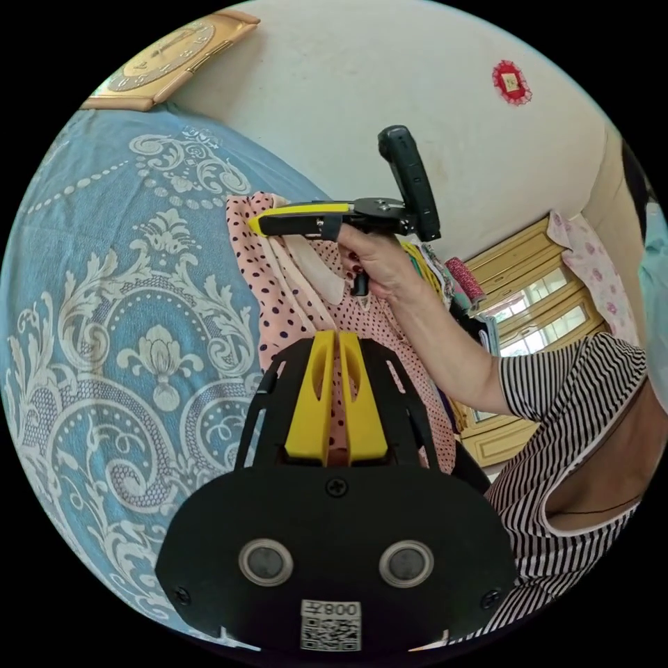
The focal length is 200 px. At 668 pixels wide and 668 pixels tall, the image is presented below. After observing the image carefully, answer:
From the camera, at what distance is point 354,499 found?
4.4 cm

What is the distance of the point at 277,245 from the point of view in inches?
10.47

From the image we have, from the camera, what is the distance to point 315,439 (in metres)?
0.065

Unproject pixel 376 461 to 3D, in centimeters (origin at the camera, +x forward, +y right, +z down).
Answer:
(6.2, 1.5, 4.3)

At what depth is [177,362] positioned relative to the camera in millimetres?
125

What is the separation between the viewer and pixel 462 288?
4.113ft

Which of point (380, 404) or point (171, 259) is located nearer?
point (380, 404)

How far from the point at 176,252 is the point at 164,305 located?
0.218 ft

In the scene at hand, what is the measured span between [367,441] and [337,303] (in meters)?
0.320

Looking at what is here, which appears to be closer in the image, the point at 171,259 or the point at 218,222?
the point at 171,259

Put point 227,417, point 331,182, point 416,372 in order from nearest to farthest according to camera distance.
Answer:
point 227,417 < point 416,372 < point 331,182

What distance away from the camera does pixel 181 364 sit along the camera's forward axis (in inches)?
5.06

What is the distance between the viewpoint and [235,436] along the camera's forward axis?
13.8cm

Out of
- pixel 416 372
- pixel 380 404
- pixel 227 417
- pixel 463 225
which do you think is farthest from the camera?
pixel 463 225

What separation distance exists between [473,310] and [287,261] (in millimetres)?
1497

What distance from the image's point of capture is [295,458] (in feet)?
0.200

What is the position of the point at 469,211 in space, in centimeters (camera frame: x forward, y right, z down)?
(101.1, 94.4, -91.5)

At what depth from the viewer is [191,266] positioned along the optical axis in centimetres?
16.2

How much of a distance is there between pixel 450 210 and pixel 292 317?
137.8 centimetres

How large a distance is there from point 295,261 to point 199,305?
192mm

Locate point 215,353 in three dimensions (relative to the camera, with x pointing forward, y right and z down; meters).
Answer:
(0.156, -0.108, 0.012)

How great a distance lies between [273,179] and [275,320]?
1.430ft

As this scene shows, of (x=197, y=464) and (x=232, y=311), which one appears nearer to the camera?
(x=197, y=464)
